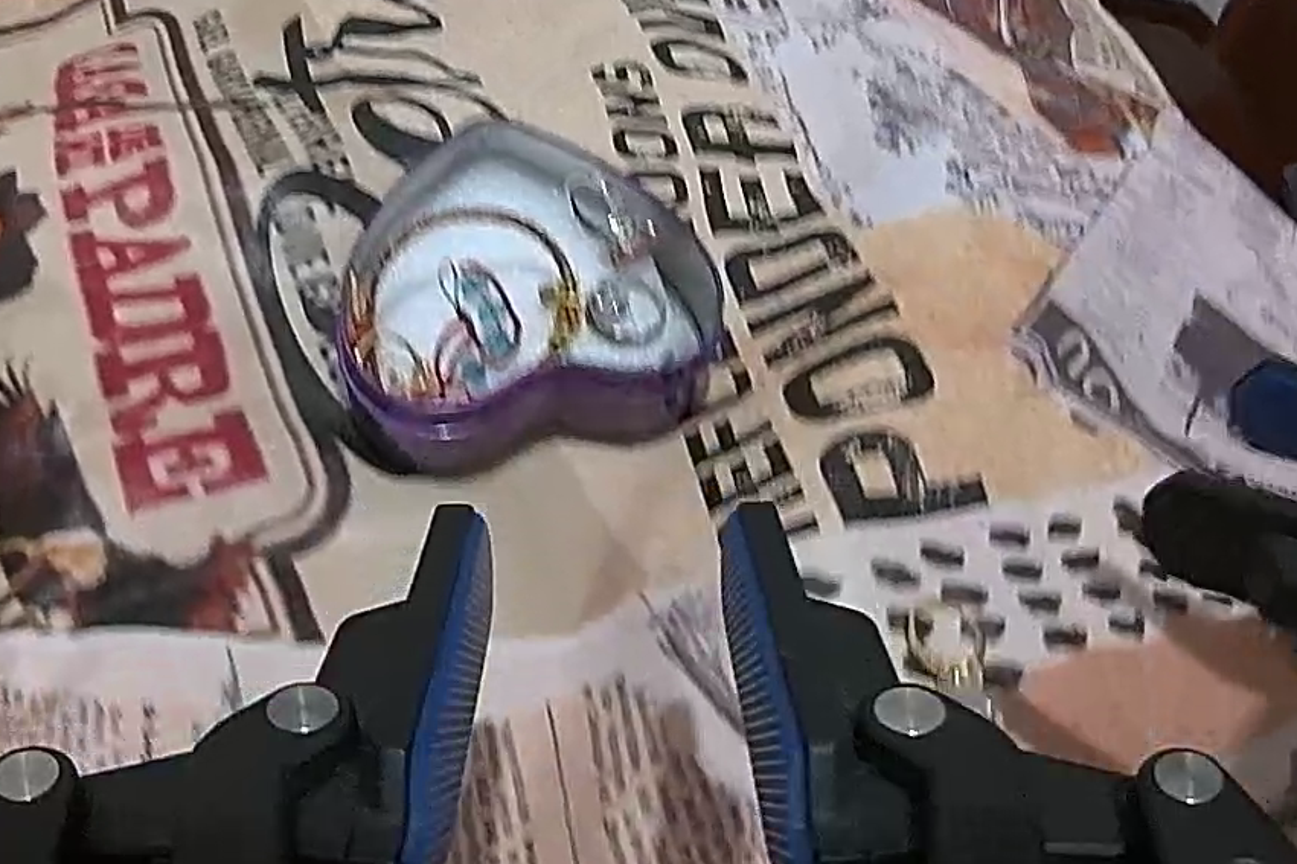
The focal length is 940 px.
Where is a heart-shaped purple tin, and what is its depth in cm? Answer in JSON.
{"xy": [528, 296], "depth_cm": 24.9}
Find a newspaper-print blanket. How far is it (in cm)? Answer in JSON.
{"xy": [54, 482], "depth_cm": 20.3}
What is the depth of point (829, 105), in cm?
35.8
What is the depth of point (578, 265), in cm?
25.8
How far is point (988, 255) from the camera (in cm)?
28.1
